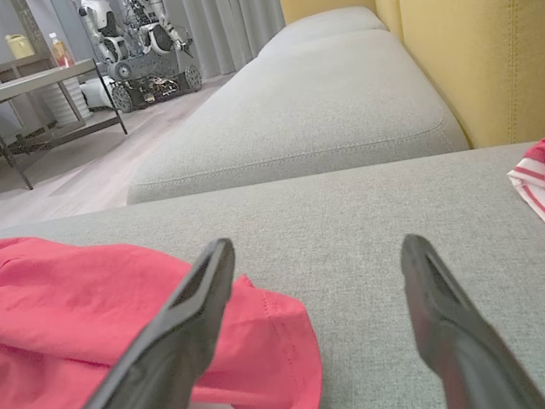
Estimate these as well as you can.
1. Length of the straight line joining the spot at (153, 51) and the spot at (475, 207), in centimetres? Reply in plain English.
Measured in 3D, the distance from the spot at (153, 51) to the spot at (475, 207) is 346.4 cm.
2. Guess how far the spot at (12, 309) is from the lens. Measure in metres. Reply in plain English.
The spot at (12, 309) has a depth from the camera of 0.245 m.
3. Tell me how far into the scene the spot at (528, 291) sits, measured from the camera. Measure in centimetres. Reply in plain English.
The distance between the lens and the spot at (528, 291) is 20.2 cm.
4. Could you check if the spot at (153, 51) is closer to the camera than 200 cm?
no
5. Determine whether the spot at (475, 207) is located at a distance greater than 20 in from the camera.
no
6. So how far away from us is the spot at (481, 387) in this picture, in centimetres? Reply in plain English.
The distance from the camera to the spot at (481, 387) is 6.4 cm.
